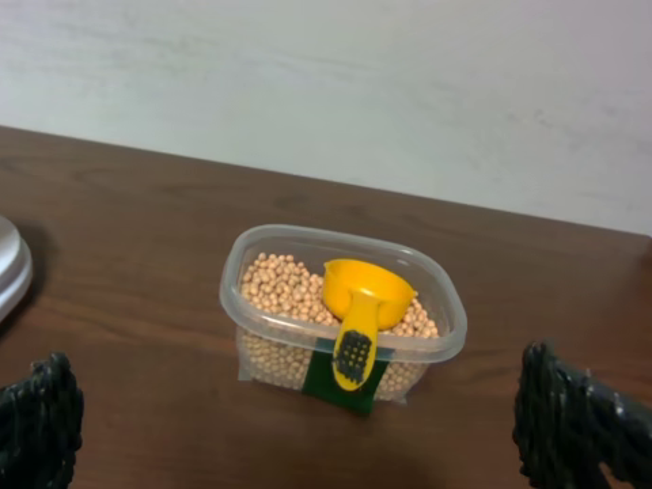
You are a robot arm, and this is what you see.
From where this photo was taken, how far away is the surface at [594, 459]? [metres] The distance between the lens and the surface at [594, 459] is 0.070 m.
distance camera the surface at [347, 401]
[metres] The camera is separated from the surface at [347, 401] by 0.294 m.
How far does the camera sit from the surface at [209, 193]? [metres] The distance between the camera and the surface at [209, 193] comes out to 0.515 m.
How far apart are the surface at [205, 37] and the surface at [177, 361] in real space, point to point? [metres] As the crow flies, the surface at [205, 37] to the surface at [177, 361] is 0.399 m.
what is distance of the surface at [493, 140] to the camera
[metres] From the lens, the surface at [493, 140] is about 0.621 m away.
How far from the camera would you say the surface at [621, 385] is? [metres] The picture puts the surface at [621, 385] at a depth of 0.389 m.
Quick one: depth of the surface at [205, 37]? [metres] The surface at [205, 37] has a depth from the camera of 0.516 m.
